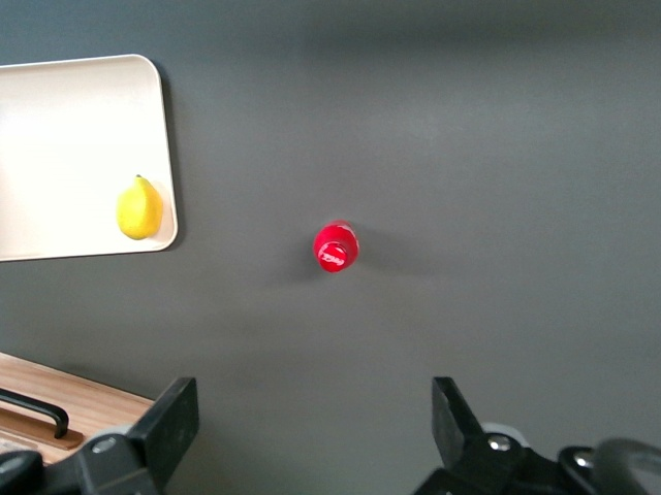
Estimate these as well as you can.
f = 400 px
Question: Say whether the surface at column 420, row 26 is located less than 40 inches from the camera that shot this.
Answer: Yes.

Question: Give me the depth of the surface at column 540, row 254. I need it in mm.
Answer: 548 millimeters.

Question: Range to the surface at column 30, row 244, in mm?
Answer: 565 millimeters.

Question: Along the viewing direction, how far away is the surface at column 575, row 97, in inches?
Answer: 20.6 inches.

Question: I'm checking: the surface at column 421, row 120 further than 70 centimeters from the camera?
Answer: No.

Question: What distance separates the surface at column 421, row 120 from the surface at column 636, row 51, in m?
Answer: 0.289 meters.

